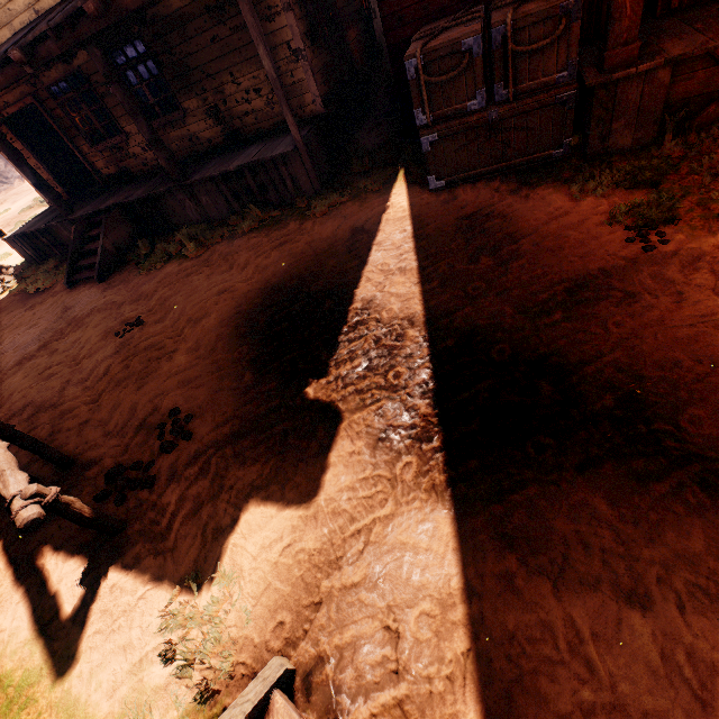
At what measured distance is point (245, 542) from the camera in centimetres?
289

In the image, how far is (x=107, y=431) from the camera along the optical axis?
4.43 metres

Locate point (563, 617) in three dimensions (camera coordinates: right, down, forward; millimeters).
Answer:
(1130, 1429, 1992)

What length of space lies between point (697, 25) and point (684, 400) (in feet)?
16.4

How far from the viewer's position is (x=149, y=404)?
4.49m

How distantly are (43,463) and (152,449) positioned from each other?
5.66 feet

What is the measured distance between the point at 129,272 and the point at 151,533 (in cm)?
672

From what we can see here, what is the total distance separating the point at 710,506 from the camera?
2.11 metres

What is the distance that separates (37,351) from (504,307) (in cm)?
820

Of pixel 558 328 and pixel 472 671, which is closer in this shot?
pixel 472 671

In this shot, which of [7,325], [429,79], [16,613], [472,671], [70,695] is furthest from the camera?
[7,325]

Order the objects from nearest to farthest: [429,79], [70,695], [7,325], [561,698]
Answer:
[561,698]
[70,695]
[429,79]
[7,325]

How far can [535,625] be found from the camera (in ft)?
6.57

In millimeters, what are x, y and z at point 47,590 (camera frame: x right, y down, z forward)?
(-2762, 2046, 3186)

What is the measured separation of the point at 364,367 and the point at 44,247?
11794mm

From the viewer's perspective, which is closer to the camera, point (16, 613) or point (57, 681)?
point (57, 681)

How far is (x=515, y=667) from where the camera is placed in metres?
1.92

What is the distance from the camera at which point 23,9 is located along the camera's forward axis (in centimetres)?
759

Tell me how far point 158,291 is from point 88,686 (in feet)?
19.2

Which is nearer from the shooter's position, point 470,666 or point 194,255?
point 470,666

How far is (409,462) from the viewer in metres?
2.88

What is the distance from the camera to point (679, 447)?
2355 mm

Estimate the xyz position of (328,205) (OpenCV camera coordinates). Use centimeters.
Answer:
(-59, -294, 684)
